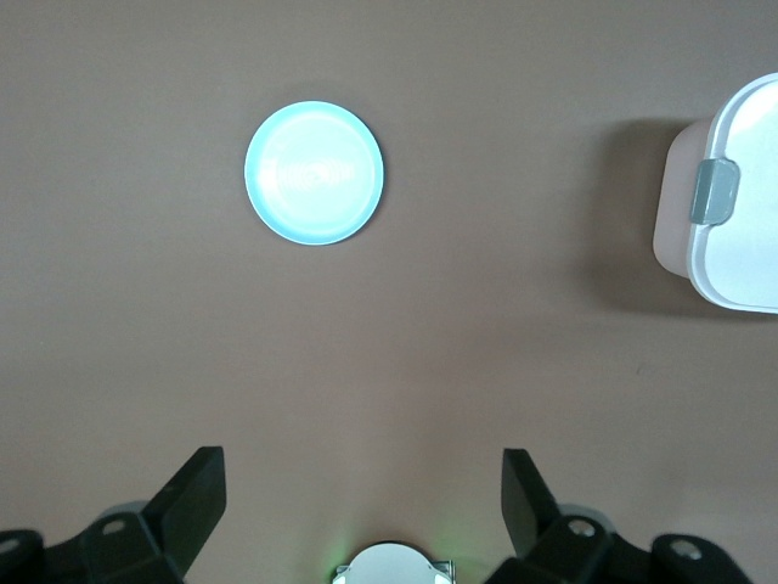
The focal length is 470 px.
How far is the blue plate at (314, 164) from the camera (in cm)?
60.9
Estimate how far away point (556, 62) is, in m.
0.601
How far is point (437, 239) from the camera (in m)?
0.649
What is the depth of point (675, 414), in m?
0.683
